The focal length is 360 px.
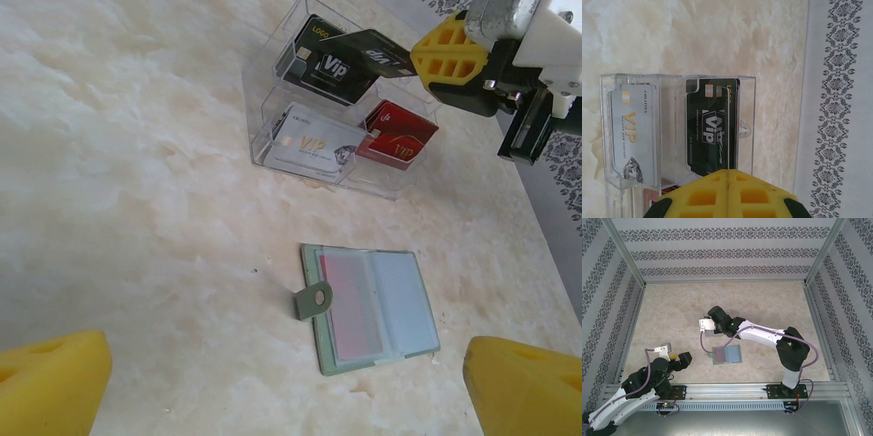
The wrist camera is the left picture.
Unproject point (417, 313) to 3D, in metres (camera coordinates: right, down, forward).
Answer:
(0.130, 0.090, 0.349)

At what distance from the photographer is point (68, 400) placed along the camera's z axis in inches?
3.07

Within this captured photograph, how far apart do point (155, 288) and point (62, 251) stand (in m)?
0.055

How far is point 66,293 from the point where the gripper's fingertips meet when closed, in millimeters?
153

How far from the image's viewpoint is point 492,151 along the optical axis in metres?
0.696

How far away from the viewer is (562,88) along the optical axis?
6.13 inches

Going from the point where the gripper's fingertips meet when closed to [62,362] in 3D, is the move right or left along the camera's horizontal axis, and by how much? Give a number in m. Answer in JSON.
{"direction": "left", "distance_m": 0.048}

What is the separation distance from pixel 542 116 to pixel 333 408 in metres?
0.231

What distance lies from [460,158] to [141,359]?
0.566m

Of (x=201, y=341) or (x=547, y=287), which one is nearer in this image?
(x=201, y=341)

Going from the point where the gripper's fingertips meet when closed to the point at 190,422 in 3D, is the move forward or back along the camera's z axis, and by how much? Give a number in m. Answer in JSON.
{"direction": "forward", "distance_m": 0.109}

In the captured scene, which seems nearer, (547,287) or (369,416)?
(369,416)

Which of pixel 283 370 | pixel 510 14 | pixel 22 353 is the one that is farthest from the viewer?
pixel 283 370

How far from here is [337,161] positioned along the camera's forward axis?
0.342 meters

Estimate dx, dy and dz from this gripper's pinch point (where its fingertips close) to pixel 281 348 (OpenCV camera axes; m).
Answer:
(-0.003, 0.057, 0.162)

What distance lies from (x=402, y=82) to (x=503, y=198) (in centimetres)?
38.7

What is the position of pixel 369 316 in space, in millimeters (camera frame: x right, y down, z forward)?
(74, 83, 311)

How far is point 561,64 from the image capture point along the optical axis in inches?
5.63

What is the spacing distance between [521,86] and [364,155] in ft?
0.678

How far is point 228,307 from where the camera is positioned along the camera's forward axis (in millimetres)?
244

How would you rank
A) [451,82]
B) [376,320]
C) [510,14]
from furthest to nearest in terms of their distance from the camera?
[376,320], [451,82], [510,14]

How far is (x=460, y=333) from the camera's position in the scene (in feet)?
1.295

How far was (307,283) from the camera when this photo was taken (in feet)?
0.951

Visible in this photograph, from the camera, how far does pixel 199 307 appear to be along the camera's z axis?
9.13 inches

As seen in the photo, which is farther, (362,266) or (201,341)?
(362,266)

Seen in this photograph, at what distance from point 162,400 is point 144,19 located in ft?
0.959

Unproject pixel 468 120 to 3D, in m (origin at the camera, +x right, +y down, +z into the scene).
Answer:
(0.351, -0.194, 0.681)
